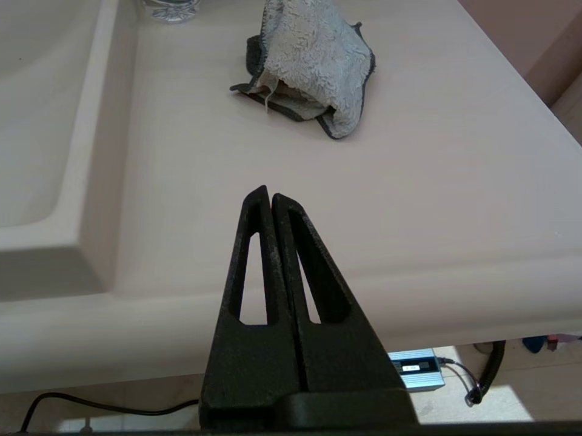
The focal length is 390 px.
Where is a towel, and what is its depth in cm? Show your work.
Pixel: (311, 60)
Opposite edges: (257, 34), (365, 85)
Span in the image = sqrt((365 - 257)^2 + (85 - 34)^2) = 119 px
Physical span ≈ 9.5 cm
Distance = focal length * physical span / span in the image = 390 * 9.5 / 119 = 31.1 cm
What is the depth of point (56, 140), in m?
0.34
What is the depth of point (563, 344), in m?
1.04
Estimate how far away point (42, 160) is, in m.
0.33
